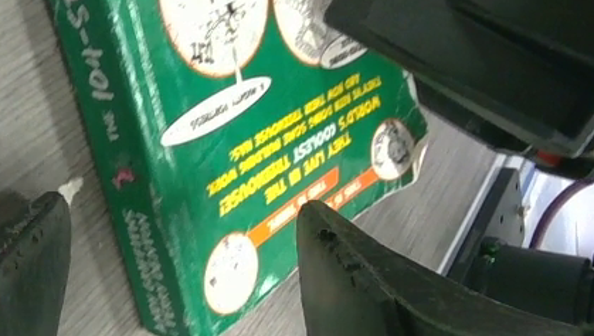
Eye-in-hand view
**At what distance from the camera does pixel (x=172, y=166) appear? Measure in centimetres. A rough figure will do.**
It's roughly 15 cm from the lens.

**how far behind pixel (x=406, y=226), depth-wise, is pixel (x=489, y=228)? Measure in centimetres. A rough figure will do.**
10 cm farther.

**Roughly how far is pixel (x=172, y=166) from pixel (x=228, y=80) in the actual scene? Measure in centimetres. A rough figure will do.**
~3 cm

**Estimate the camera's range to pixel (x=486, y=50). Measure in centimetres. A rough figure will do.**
Depth: 19 cm.

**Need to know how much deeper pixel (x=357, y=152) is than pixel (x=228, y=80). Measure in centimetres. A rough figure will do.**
I'd say 6 cm.

